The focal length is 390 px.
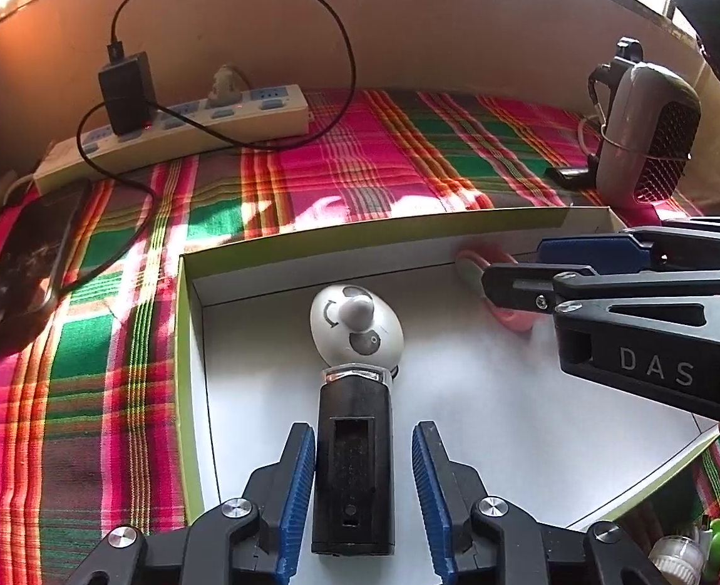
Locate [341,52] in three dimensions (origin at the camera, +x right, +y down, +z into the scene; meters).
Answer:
(-0.020, -0.266, 0.366)

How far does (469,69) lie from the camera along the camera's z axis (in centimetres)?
40.4

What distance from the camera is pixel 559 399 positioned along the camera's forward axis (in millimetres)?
154

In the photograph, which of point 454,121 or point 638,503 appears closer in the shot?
point 638,503

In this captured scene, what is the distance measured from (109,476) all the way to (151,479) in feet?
0.068

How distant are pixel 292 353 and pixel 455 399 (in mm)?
71

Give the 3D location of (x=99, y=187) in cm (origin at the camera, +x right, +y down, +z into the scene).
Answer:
(-21.6, -9.4, 26.1)

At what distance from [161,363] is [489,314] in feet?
0.517

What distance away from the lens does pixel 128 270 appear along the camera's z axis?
19.6 cm

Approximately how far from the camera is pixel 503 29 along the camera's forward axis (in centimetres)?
36.4

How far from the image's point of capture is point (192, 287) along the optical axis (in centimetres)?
16.1

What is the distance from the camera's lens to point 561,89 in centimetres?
43.1

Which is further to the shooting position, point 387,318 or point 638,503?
point 387,318

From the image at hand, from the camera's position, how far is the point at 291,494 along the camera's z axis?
81mm

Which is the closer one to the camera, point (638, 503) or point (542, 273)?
point (638, 503)

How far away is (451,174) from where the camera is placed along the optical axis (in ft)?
0.911

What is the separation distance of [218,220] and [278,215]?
3.8 centimetres

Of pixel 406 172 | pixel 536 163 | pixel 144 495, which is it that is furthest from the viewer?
pixel 536 163

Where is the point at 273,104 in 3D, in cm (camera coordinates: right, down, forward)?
(-7.1, -15.7, 28.8)

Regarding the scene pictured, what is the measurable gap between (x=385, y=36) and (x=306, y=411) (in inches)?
15.72

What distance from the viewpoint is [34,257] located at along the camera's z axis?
186 mm

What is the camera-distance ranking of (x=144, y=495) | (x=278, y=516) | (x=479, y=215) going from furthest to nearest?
(x=479, y=215) > (x=144, y=495) > (x=278, y=516)

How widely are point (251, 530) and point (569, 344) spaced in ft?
0.285
